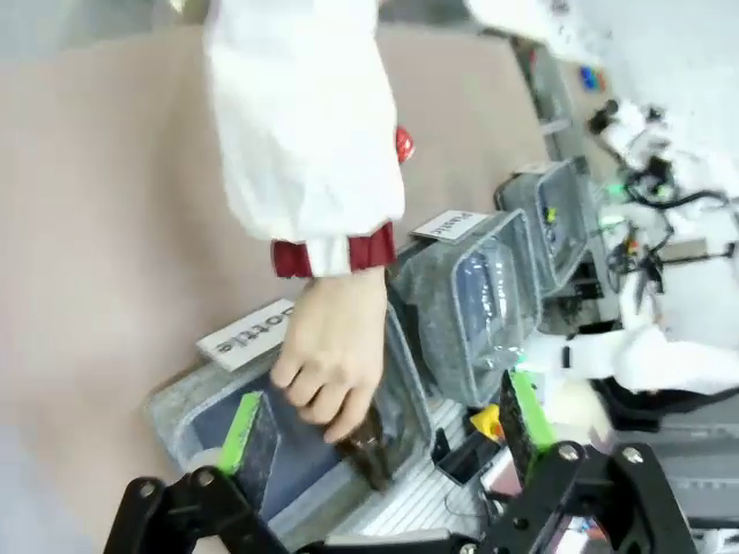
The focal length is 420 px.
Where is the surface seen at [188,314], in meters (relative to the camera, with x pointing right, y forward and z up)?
(-0.178, 0.386, -0.030)

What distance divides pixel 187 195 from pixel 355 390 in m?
0.25

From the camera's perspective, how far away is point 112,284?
0.34m

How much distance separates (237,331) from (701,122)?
141.06 inches

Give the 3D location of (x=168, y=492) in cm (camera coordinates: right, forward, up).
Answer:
(-5.3, 9.1, -5.4)

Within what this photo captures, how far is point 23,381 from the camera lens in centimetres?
26.7

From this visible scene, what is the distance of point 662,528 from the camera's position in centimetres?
6.1

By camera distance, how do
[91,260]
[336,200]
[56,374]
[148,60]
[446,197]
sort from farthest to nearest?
1. [446,197]
2. [148,60]
3. [91,260]
4. [56,374]
5. [336,200]

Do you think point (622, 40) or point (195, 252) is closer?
point (195, 252)

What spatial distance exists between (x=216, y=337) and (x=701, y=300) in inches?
150.78

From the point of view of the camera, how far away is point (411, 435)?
0.53 metres

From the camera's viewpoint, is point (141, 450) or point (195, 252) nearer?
point (141, 450)

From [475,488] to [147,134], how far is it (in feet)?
3.20

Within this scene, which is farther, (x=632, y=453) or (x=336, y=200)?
(x=336, y=200)

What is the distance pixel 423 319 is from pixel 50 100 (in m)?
0.49

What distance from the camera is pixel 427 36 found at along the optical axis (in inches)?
27.75

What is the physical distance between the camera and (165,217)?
374 millimetres

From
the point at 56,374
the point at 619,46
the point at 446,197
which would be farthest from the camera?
the point at 619,46

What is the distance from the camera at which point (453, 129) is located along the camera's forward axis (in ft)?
2.37

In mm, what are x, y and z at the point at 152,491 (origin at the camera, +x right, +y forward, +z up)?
(-55, 87, -53)

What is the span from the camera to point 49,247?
0.29 m

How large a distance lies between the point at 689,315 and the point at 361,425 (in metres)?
3.73

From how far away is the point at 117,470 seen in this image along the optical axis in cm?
31.8
